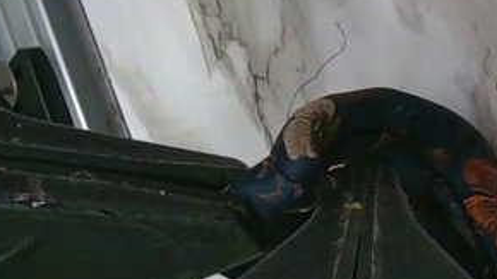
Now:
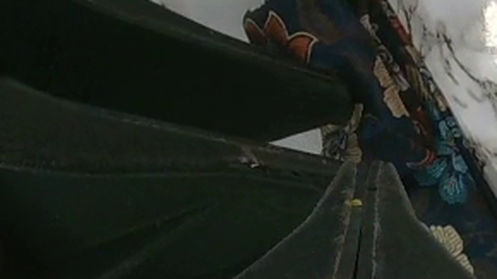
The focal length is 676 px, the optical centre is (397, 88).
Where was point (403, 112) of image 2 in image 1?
out of view
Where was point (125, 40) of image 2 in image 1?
moved
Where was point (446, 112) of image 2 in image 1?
out of view
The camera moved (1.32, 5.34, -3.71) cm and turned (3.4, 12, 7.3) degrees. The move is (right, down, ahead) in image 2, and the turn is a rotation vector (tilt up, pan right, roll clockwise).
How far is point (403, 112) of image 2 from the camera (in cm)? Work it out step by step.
Match in image 1: out of view, so can't triangulate
Depth ≈ 18.6 cm
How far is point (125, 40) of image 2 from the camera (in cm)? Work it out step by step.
Match in image 1: it moved, so can't triangulate
Depth ≈ 15.5 cm
